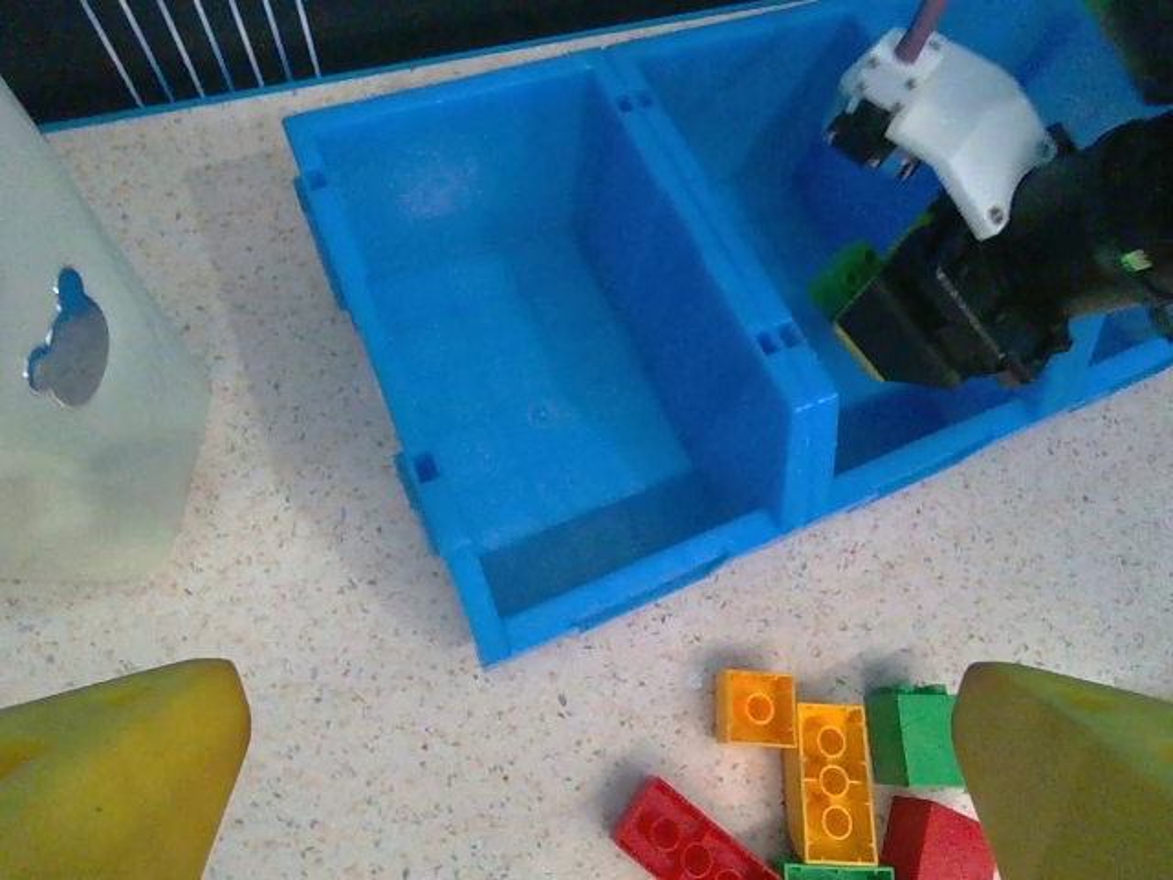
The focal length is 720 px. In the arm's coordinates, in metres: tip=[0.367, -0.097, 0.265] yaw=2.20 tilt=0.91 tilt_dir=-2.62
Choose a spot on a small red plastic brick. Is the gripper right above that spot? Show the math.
Small red plastic brick: pixel (662, 829)
Spot straight below the gripper: (520, 747)
Error right in the picture ≈ 0.060 m
Error up in the picture ≈ -0.031 m
Picture right, in the arm's axes = (cos(yaw), sin(yaw)) = (cos(2.20), sin(2.20)) = (-0.589, 0.808)
Picture up, in the arm's axes = (-sin(yaw), cos(yaw)) = (-0.808, -0.589)
Move = error right × picture right + error up × picture up = 0.060 × (-0.589, 0.808) + (-0.031) × (-0.808, -0.589) = (-0.010, 0.067) m
Goal = tip + move = (0.367, -0.097) + (-0.010, 0.067) = (0.357, -0.030) m
Distance to move = √((-0.010)² + 0.067²) = 0.068 m
Lined up (within 0.02 m)? 0.068 ≥ 0.02, so no
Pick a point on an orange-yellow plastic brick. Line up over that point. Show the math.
Orange-yellow plastic brick: pixel (829, 769)
Spot straight below the gripper: (520, 747)
Error right in the picture ≈ 0.137 m
Error up in the picture ≈ -0.008 m
Picture right, in the arm's axes = (cos(yaw), sin(yaw)) = (cos(2.20), sin(2.20)) = (-0.589, 0.808)
Picture up, in the arm's axes = (-sin(yaw), cos(yaw)) = (-0.808, -0.589)
Move = error right × picture right + error up × picture up = 0.137 × (-0.589, 0.808) + (-0.008) × (-0.808, -0.589) = (-0.074, 0.115) m
Goal = tip + move = (0.367, -0.097) + (-0.074, 0.115) = (0.293, 0.018) m
Distance to move = √((-0.074)² + 0.115²) = 0.137 m
Already lined up (within 0.02 m)? 0.137 ≥ 0.02, so no
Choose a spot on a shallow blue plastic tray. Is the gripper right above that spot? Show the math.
Shallow blue plastic tray: pixel (572, 246)
Spot straight below the gripper: (520, 747)
Error right in the picture ≈ 0.017 m
Error up in the picture ≈ 0.273 m
Picture right, in the arm's axes = (cos(yaw), sin(yaw)) = (cos(2.20), sin(2.20)) = (-0.589, 0.808)
Picture up, in the arm's axes = (-sin(yaw), cos(yaw)) = (-0.808, -0.589)
Move = error right × picture right + error up × picture up = 0.017 × (-0.589, 0.808) + 0.273 × (-0.808, -0.589) = (-0.231, -0.147) m
Goal = tip + move = (0.367, -0.097) + (-0.231, -0.147) = (0.136, -0.244) m
Distance to move = √((-0.231)² + (-0.147)²) = 0.274 m
Lined up (within 0.02 m)? 0.274 ≥ 0.02, so no
